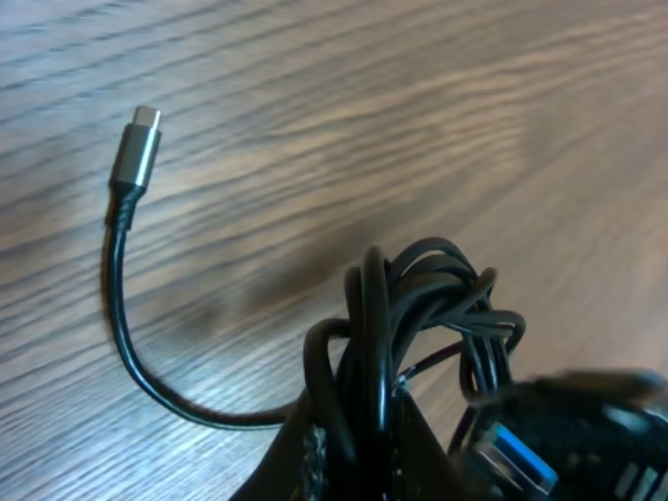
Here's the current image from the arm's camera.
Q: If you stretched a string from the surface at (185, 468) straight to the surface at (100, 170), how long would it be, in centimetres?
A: About 13 centimetres apart.
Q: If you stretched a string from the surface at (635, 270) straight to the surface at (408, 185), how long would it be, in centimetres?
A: About 30 centimetres apart.
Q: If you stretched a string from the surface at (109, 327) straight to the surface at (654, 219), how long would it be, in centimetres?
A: About 46 centimetres apart.
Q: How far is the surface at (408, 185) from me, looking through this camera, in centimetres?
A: Roughly 24 centimetres.
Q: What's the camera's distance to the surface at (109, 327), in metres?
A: Somewhere near 0.17 metres.
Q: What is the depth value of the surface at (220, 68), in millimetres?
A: Estimated at 176 millimetres.
